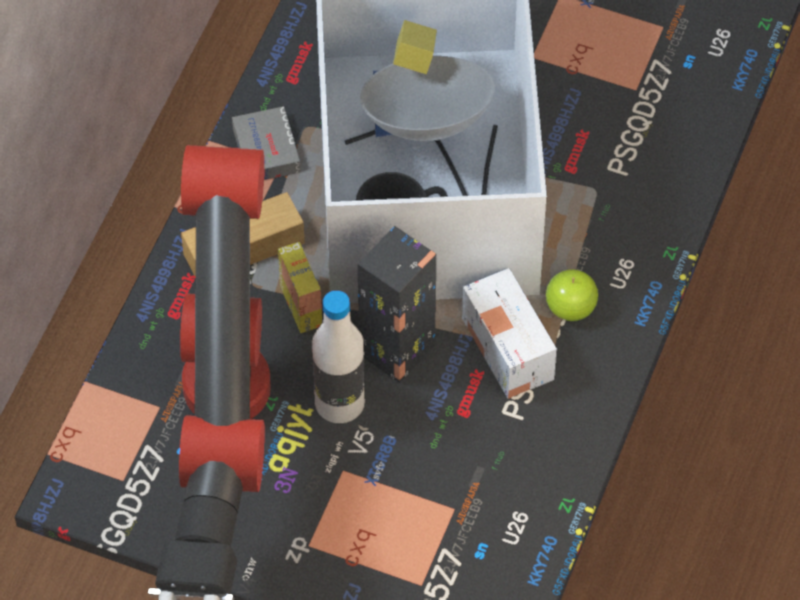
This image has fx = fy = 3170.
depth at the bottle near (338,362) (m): 3.72
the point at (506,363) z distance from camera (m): 3.80
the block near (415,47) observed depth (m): 3.93
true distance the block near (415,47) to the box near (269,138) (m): 0.23
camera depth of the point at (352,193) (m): 4.01
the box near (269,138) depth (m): 4.03
